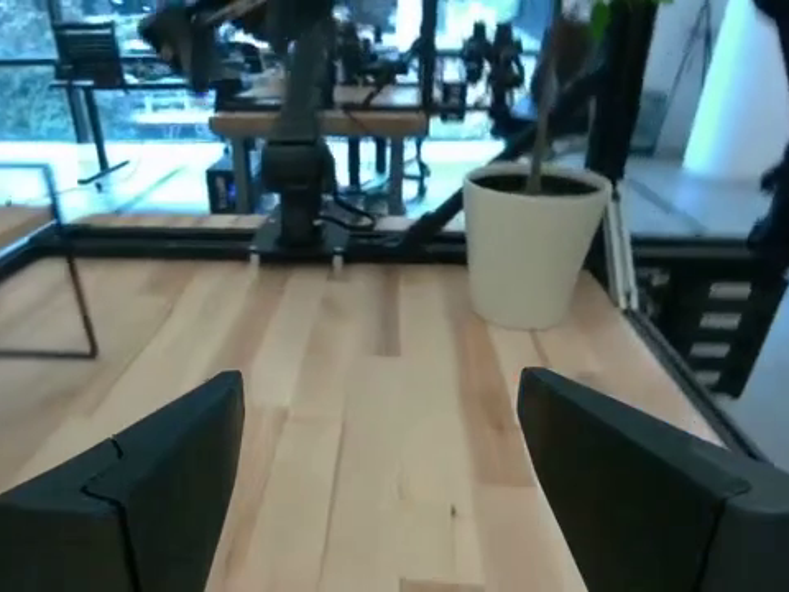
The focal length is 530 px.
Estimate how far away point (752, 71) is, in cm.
324.8
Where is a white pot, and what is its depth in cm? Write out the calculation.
Pixel: (530, 231)
Edges: (469, 245), (589, 245)
Size in the image = 589 − 469 = 120 px
Actual size ≈ 10.9 cm
Depth = focal length × actual size / size in the image = 530 × 10.9 / 120 = 48.1 cm
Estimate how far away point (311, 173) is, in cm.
64.2
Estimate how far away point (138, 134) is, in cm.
433.6
